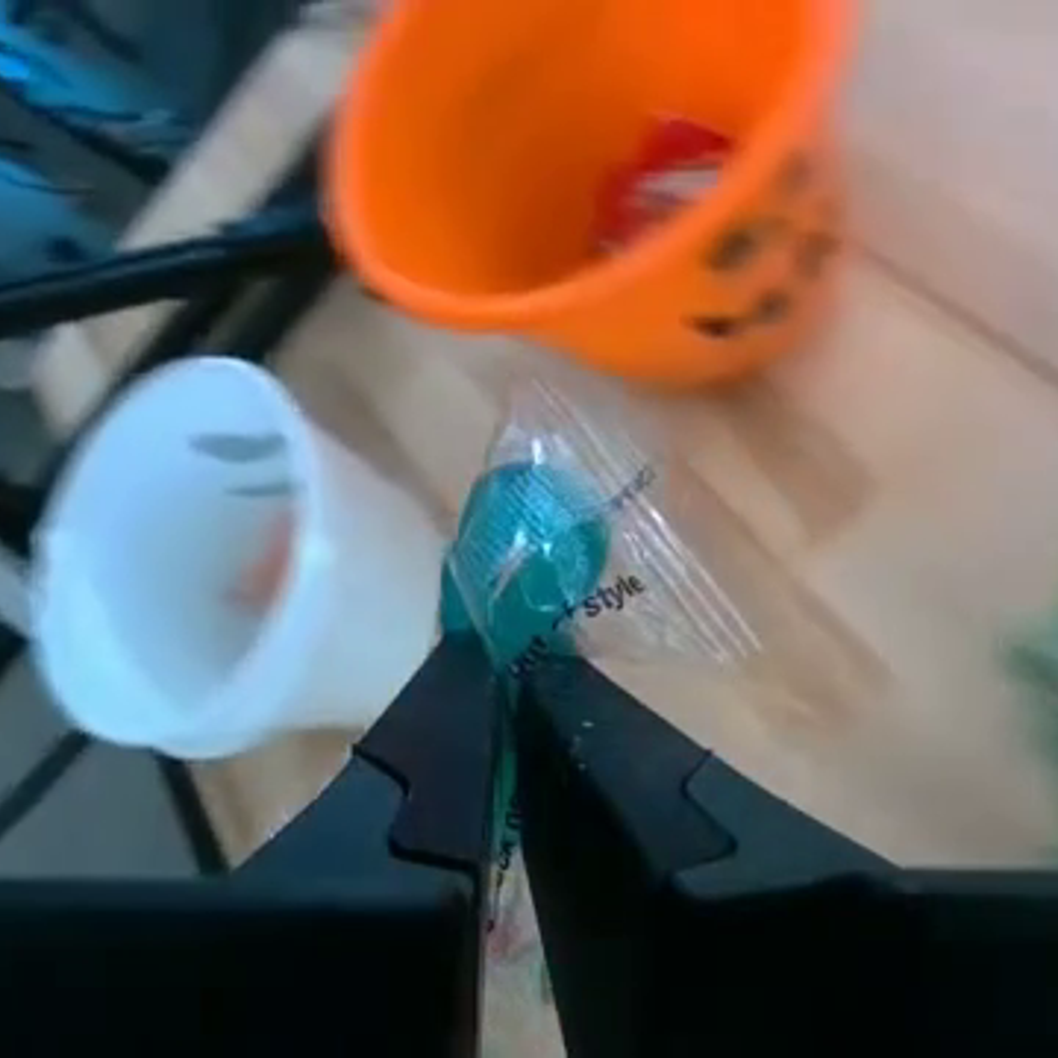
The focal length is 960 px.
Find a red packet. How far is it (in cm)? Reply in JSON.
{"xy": [674, 171], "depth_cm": 35.6}
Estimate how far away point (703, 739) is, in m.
0.334
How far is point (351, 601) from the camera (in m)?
0.336
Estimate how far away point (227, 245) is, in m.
0.465
